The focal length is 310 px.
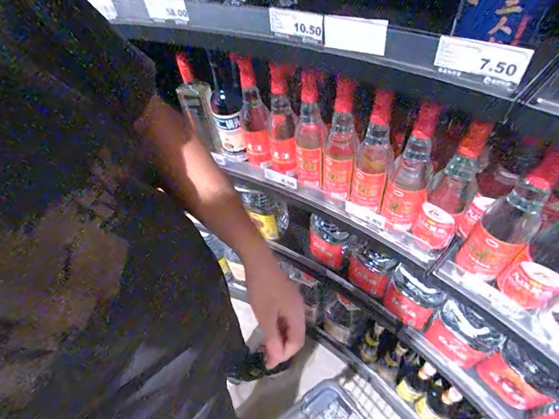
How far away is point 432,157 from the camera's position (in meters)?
0.518

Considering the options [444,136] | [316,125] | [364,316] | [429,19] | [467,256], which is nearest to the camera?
[429,19]

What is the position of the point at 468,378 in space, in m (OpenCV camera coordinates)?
(0.431, 0.386, 0.711)

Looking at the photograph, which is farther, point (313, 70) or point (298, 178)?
point (298, 178)

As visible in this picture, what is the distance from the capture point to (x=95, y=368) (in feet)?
1.329

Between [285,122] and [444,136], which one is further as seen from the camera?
[285,122]

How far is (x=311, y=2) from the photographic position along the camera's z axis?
1.683 ft

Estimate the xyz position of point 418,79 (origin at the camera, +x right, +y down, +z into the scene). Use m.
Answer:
(0.177, -0.165, 0.395)

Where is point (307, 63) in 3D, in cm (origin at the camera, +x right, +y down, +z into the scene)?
(4.5, -23.6, 50.2)

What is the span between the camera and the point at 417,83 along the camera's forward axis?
15.87 inches

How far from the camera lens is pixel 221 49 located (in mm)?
598

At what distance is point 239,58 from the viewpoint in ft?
1.943

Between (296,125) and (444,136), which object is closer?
(444,136)

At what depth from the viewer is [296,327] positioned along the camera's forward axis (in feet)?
1.319

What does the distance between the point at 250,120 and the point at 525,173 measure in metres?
0.499

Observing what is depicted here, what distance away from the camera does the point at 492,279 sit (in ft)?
1.660

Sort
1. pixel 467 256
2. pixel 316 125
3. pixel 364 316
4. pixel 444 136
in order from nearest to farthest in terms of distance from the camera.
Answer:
pixel 444 136
pixel 467 256
pixel 316 125
pixel 364 316

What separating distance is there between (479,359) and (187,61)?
868 millimetres

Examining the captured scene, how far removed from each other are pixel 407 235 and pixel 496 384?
39.5 cm

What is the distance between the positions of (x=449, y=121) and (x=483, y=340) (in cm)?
43.7

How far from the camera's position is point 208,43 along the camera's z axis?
23.64 inches

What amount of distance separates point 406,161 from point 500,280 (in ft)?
0.801

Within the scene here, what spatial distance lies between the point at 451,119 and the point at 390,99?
8.9cm
